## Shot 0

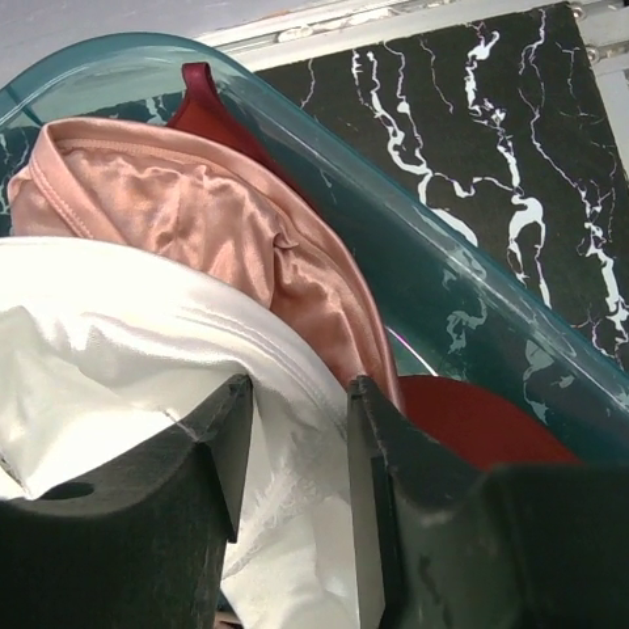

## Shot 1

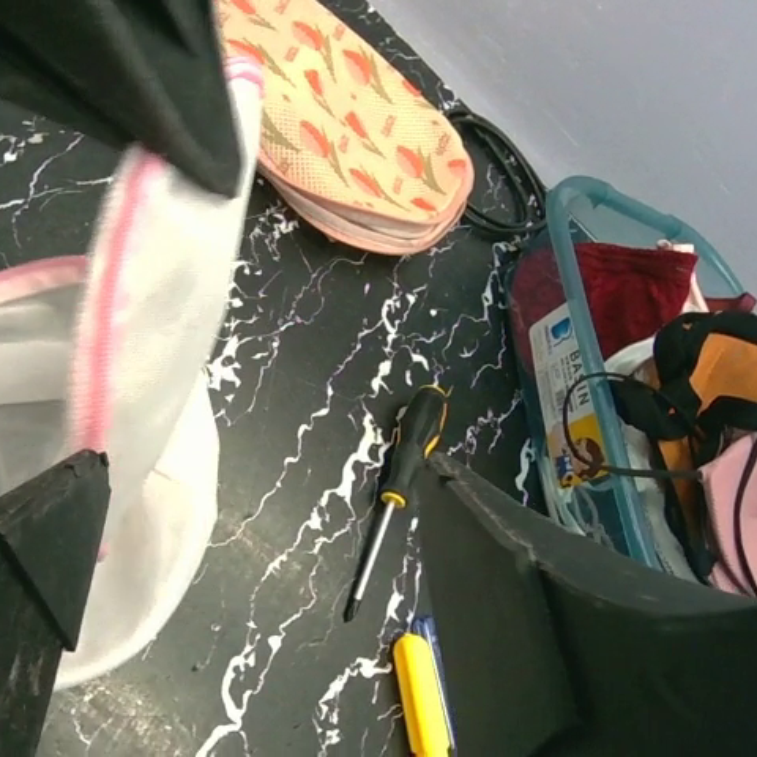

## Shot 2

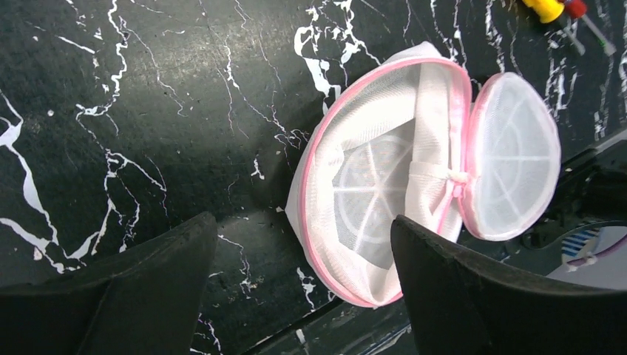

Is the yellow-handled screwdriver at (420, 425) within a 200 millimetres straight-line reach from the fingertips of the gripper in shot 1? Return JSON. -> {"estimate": false}
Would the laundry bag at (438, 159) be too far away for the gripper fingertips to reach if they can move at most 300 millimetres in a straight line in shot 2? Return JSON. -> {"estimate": false}
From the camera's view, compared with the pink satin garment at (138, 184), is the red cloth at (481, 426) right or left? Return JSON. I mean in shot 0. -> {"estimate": "right"}
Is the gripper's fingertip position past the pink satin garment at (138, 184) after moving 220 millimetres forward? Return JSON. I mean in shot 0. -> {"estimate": true}
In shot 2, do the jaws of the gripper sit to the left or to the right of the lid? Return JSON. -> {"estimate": "left"}
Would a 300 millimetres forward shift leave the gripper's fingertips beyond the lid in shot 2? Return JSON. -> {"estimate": true}
